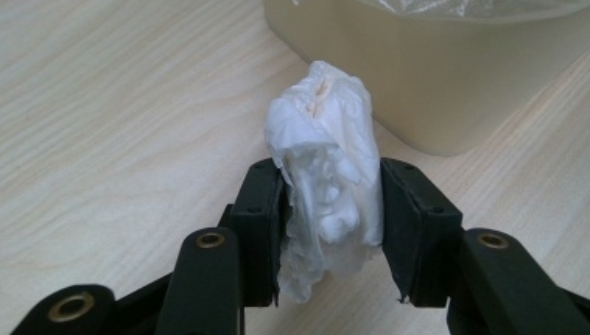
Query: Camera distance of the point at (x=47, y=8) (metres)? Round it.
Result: 0.20 m
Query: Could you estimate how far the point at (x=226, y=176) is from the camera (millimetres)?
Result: 153 mm
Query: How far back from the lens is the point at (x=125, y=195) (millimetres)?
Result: 150 mm
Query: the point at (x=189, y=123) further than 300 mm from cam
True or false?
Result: false
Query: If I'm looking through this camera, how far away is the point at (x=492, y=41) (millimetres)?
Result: 88 mm
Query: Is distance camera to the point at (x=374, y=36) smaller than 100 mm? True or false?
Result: false
